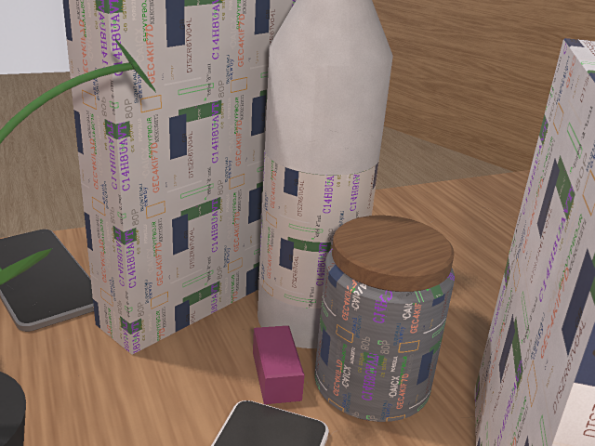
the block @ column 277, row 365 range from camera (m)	0.462
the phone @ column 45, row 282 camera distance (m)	0.569
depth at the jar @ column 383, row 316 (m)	0.408
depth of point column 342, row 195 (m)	0.463
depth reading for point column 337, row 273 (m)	0.423
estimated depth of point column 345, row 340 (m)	0.429
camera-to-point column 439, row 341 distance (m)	0.442
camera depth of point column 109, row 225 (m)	0.463
